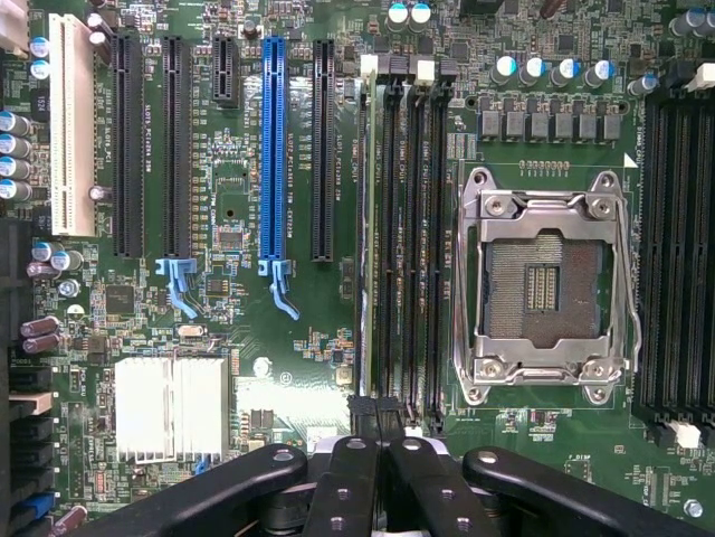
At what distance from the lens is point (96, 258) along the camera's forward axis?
18.8 centimetres

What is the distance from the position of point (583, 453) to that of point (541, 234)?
0.10 meters

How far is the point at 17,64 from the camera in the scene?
0.18m

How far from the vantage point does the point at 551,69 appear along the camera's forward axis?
0.19 meters

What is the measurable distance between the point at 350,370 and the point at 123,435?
9.8 centimetres

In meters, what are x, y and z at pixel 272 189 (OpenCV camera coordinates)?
(-0.035, -0.035, 0.182)

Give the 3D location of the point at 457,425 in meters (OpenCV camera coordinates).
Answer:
(0.045, 0.067, 0.195)

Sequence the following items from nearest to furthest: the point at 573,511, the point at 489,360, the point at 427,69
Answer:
the point at 573,511 < the point at 427,69 < the point at 489,360

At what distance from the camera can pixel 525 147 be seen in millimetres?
190

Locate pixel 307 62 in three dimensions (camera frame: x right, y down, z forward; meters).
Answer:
(-0.021, -0.090, 0.187)

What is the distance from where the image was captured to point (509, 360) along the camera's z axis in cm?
18.9

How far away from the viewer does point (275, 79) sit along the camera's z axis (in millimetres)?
179

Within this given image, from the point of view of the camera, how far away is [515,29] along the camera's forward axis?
7.40 inches

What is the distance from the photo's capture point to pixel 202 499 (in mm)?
82

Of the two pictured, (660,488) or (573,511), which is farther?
(660,488)

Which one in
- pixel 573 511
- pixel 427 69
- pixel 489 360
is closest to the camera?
pixel 573 511

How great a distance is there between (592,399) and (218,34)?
0.23 meters

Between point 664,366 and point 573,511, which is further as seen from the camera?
point 664,366

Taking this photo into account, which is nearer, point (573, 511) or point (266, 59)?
point (573, 511)

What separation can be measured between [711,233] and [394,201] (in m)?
0.14

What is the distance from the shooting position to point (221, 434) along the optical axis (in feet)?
0.60

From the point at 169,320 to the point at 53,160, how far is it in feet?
0.26

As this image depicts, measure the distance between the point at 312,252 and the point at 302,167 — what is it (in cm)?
3.7
